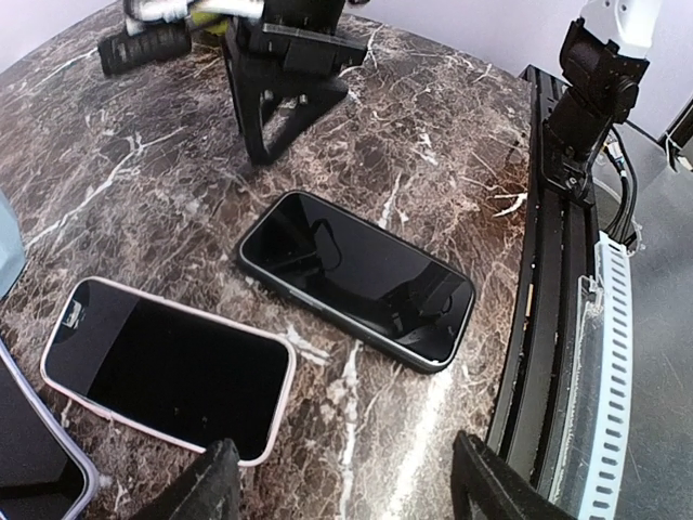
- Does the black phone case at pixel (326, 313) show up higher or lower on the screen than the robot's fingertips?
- higher
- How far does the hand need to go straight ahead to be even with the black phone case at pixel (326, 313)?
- around 12.6 cm
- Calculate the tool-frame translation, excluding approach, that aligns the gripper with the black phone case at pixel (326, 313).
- left: 1.0 cm and down: 3.1 cm
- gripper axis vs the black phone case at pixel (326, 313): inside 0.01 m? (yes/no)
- no
